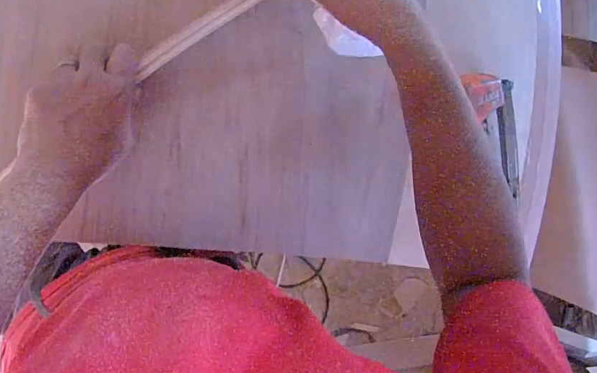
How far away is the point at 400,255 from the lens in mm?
590

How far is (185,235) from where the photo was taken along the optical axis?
44.8 cm

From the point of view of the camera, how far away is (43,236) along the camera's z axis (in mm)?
283

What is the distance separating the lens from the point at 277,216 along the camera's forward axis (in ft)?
1.622

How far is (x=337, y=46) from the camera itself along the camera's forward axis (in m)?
0.411

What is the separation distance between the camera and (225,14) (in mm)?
394

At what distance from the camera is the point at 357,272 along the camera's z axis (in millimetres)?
1709

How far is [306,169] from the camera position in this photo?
50.3 cm
